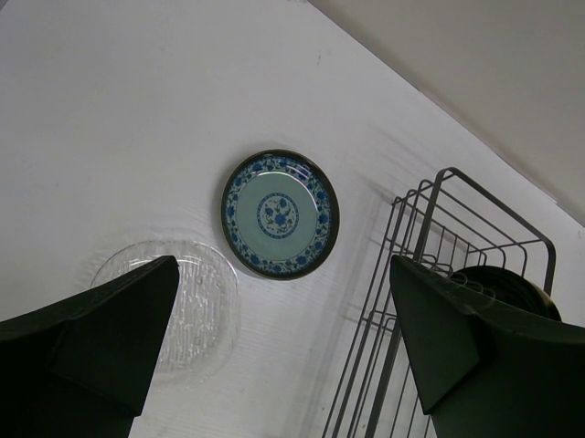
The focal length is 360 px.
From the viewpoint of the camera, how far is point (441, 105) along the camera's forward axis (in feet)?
1.906

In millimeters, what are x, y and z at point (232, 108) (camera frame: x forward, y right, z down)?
(407, -71, -133)

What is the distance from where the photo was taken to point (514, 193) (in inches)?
25.93

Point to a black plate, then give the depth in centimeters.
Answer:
[512, 287], 45.6 centimeters

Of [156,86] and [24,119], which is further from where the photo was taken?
[156,86]

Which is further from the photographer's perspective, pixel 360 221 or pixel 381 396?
pixel 360 221

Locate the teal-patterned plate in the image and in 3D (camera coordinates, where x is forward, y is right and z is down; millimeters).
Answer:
(280, 214), at (422, -18, -11)

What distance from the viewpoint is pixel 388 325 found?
489 mm

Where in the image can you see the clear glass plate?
(183, 301)

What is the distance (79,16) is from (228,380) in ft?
1.292

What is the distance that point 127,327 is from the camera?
10.5cm

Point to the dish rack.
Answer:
(439, 237)

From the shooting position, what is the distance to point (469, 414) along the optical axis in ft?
0.265

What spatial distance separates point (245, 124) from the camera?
41.3 cm

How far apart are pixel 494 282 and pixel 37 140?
0.543 m

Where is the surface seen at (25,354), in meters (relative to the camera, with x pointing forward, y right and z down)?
(0.066, -0.050, 0.024)

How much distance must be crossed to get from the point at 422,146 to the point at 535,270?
13.92 inches

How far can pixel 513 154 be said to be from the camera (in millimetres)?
649

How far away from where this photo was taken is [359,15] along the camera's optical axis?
477 mm

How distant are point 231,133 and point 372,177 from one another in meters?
0.205

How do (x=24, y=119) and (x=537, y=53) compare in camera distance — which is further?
(x=537, y=53)
